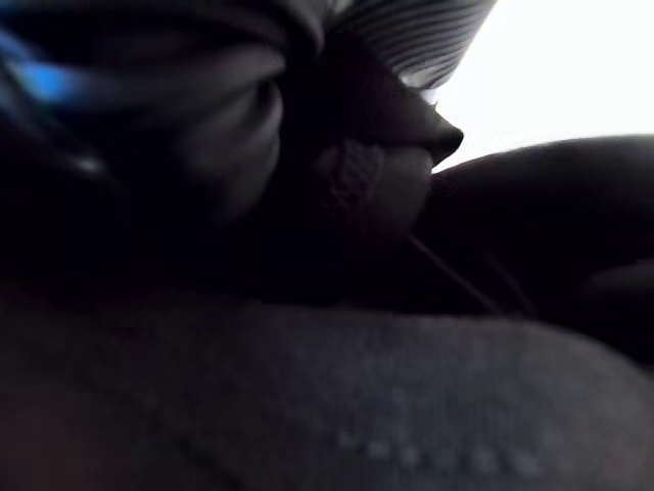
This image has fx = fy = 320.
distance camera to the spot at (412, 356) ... 7.9 centimeters
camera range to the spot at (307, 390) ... 8.0 centimeters
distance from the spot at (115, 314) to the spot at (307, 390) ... 4.8 centimeters
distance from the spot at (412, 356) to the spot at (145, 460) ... 6.6 centimeters
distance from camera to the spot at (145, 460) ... 7.3 centimeters
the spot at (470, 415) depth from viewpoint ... 7.9 centimeters
